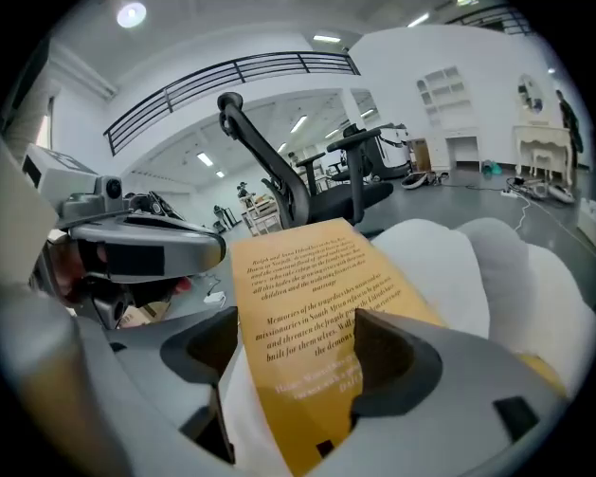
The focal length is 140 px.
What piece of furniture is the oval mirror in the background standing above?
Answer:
A white dressing table
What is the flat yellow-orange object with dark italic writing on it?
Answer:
It looks like a book, with its printed text facing the camera.
Has the spot seen at x=306, y=194 got more than 300 millimeters of space between it and the camera?
Answer:
Yep.
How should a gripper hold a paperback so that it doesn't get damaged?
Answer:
Grip it gently but firmly by its edges or spine, without bending the cover or creasing the pages.
